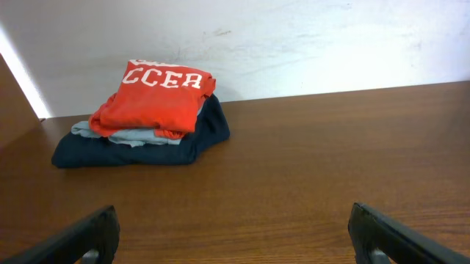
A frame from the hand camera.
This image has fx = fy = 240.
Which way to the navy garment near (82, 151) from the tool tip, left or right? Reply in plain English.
To center on the navy garment near (82, 151), the arm must translate left.
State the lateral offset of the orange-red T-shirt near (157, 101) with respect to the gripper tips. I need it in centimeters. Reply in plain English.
The left/right gap between the gripper fingers and the orange-red T-shirt near (157, 101) measures 13.1 cm left.
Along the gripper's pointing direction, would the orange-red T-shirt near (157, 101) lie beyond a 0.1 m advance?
yes
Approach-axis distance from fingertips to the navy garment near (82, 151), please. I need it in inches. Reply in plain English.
Counting only the direction the gripper points, the navy garment near (82, 151) is ahead of the jaw tips by 11.1 in.
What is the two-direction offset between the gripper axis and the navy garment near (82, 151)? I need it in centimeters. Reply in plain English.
Aligning the claw with the navy garment near (82, 151) in gripper coordinates takes 26.6 cm left and 13.8 cm down.
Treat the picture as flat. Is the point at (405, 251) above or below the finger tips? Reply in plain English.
In the picture, the point at (405, 251) is below the finger tips.
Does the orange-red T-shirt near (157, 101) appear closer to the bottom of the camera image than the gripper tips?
No.
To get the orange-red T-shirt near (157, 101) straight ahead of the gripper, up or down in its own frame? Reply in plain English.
To aim directly at the orange-red T-shirt near (157, 101), the end effector must shift, in its own frame, down.
